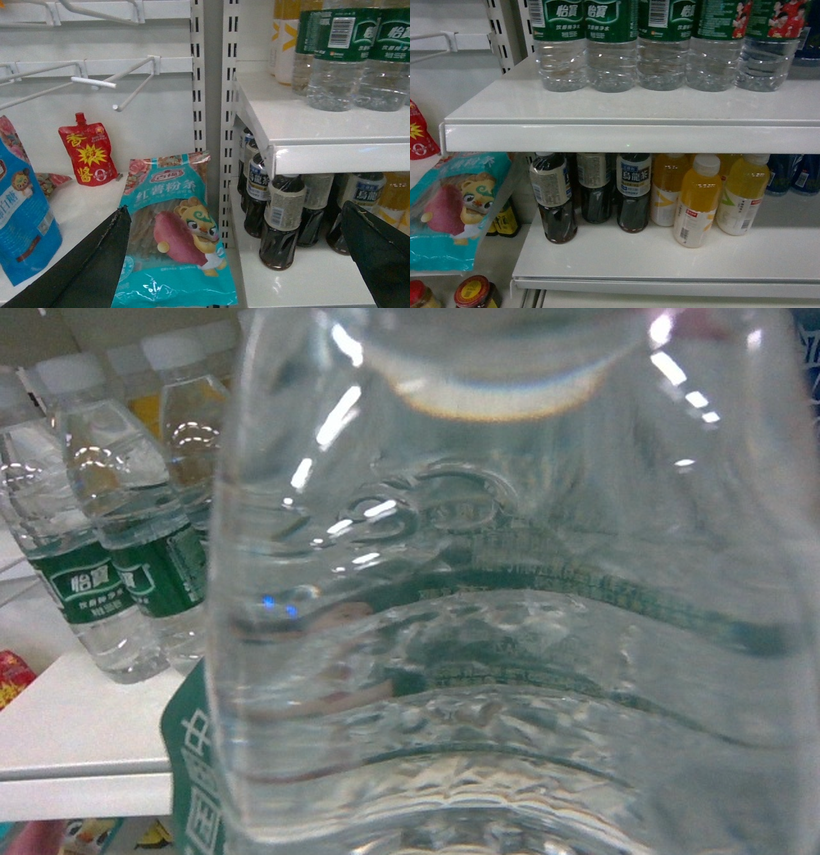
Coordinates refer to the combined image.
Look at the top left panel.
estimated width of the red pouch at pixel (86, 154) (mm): 93
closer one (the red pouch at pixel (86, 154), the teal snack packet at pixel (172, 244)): teal snack packet
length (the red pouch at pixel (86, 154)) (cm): 17.7
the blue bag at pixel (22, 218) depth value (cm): 38.7
